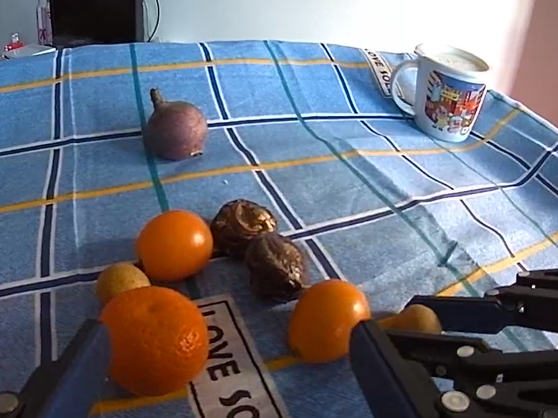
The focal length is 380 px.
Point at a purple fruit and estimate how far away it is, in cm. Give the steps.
Location: (173, 129)
Endpoints: (146, 121), (207, 133)
Apparent size = √((207 − 146)² + (133 − 121)²) = 62 px
Physical size ≈ 4.8 cm
Distance from the camera = focal length × physical size ÷ apparent size = 380 × 4.8 ÷ 62 = 29.4 cm
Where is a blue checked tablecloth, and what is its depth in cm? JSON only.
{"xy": [364, 186], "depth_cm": 28.1}
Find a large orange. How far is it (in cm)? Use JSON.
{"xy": [155, 339], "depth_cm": 13.3}
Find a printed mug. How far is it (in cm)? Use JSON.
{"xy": [448, 98], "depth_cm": 34.9}
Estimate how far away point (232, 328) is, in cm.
17.7
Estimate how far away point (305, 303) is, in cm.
16.3
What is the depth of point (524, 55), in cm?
75.0
